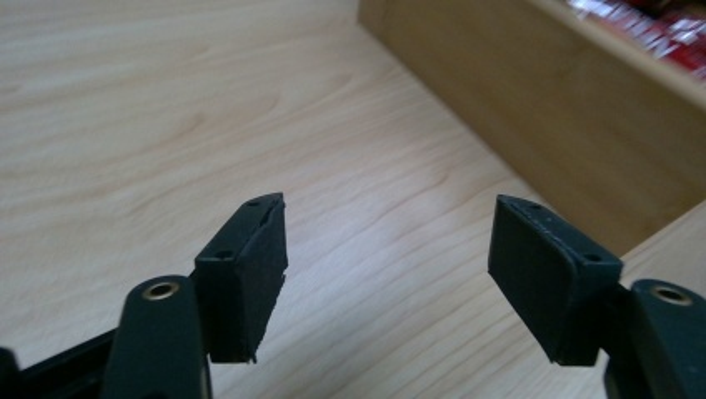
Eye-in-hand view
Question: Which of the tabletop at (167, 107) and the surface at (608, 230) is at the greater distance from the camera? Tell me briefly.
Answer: The more distant is the tabletop at (167, 107).

